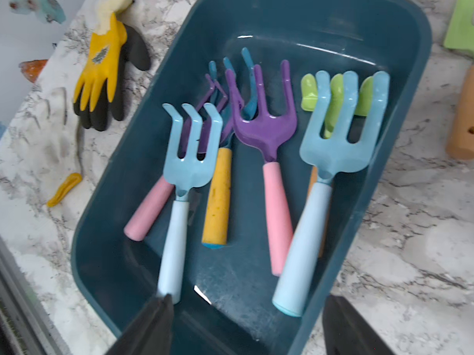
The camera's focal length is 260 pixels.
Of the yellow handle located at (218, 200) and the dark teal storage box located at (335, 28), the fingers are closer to the yellow handle.
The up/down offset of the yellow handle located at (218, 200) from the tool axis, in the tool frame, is 6.7 cm down.
